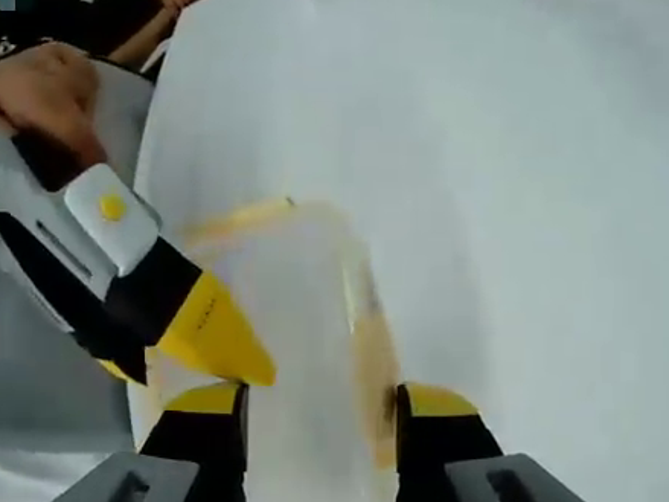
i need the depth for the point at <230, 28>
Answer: 33.8 centimetres
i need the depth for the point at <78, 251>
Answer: 7.0 centimetres
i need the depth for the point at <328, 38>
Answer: 27.8 centimetres
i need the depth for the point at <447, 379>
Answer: 17.3 centimetres
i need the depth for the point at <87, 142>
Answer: 8.0 centimetres
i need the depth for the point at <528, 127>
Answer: 20.1 centimetres
